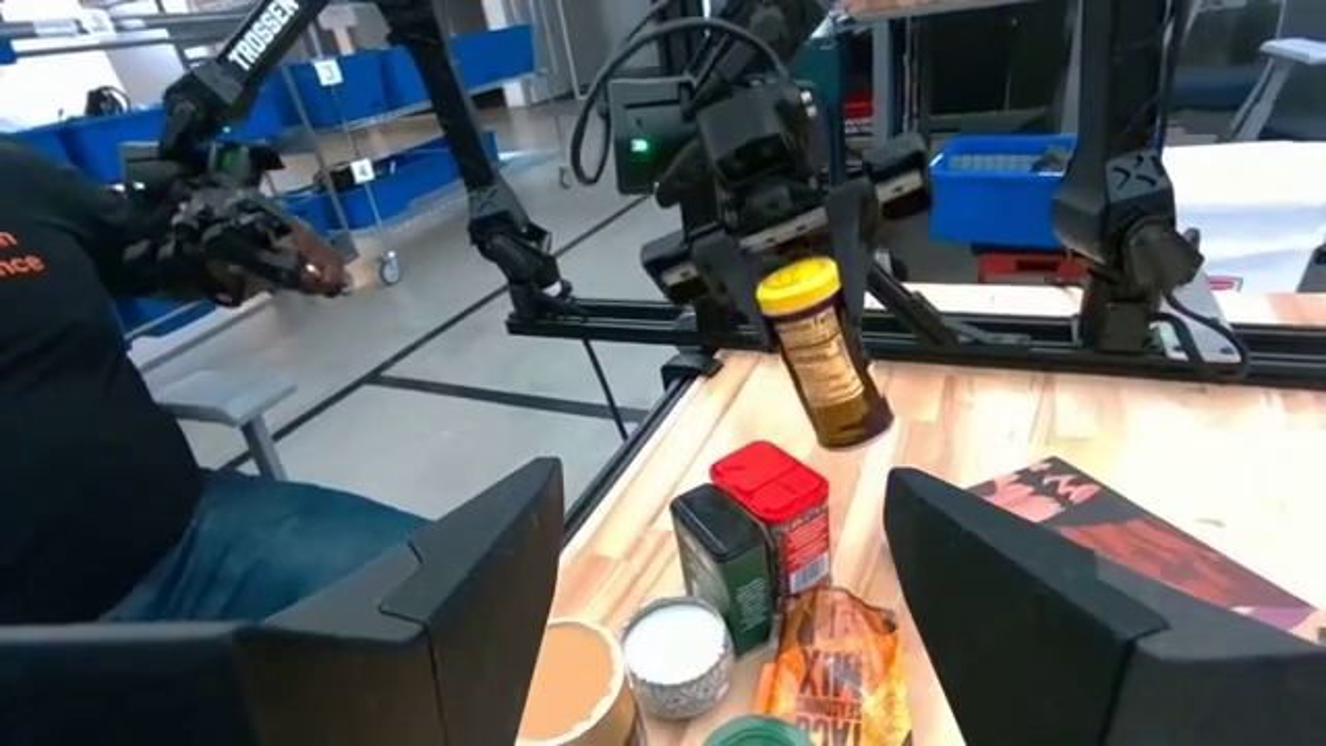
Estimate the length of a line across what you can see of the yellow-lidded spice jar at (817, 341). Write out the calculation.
Actual span ≈ 11.2 cm
Opposite edges: (790, 265), (855, 444)
Apparent span = √((855 - 790)² + (444 - 265)²) = 190 px
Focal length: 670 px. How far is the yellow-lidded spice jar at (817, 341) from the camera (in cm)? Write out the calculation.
Depth = focal length · actual span / apparent span = 670 · 11.2 / 190 = 39.5 cm
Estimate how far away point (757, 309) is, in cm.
39.7
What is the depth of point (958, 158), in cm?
187.0
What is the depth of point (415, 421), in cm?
214.5
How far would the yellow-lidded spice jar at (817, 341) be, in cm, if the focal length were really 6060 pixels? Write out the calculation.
Depth = focal length · actual span / apparent span = 6060 · 11.2 / 190 = 357.2 cm
